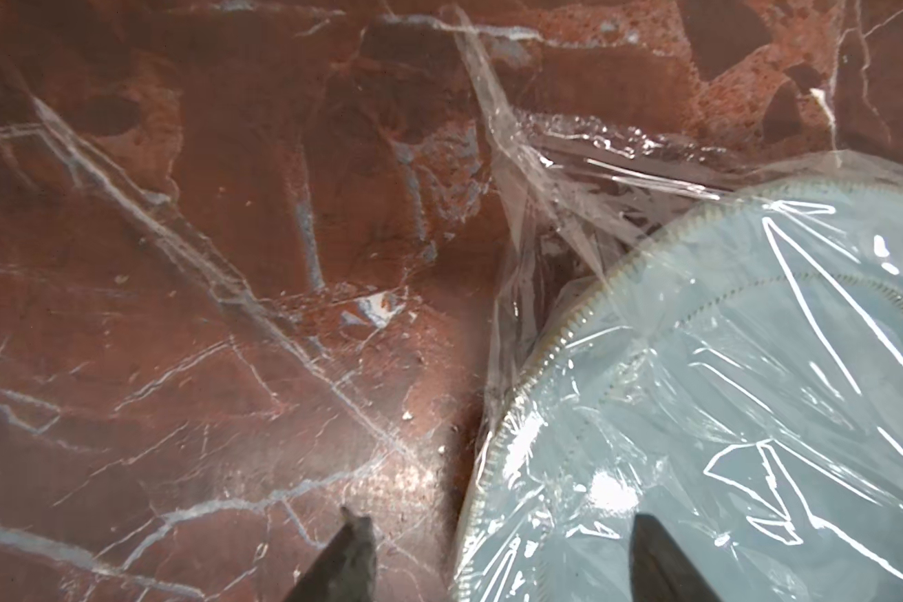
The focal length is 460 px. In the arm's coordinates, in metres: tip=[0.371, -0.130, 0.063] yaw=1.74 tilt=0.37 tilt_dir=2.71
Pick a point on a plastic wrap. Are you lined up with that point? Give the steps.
Plastic wrap: at (795, 357)
Where the gripper would land: (475, 450)
Error right in the picture ≈ 0.107 m
Error up in the picture ≈ 0.016 m
Picture right, in the arm's axes = (cos(yaw), sin(yaw)) = (cos(1.74), sin(1.74)) = (-0.168, 0.986)
Picture up, in the arm's axes = (-sin(yaw), cos(yaw)) = (-0.986, -0.168)
Move = error right × picture right + error up × picture up = 0.107 × (-0.168, 0.986) + 0.016 × (-0.986, -0.168) = (-0.034, 0.103) m
Goal = tip + move = (0.371, -0.130) + (-0.034, 0.103) = (0.337, -0.027) m
Length of the move = √((-0.034)² + 0.103²) = 0.108 m
Lined up (within 0.02 m)? 0.108 ≥ 0.02, so no
